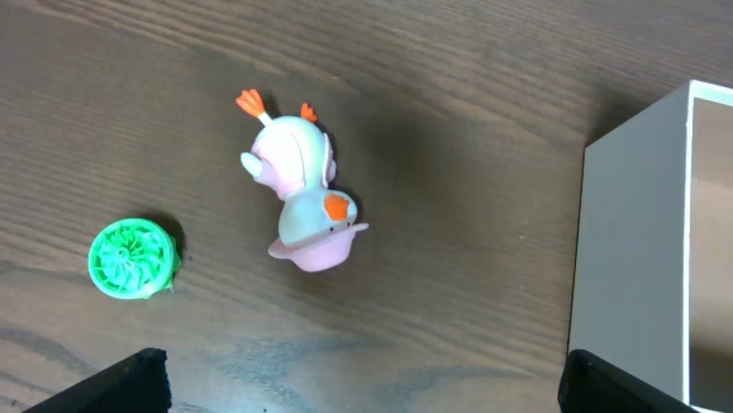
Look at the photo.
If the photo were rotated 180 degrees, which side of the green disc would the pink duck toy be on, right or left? left
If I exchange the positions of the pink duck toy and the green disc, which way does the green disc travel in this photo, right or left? right
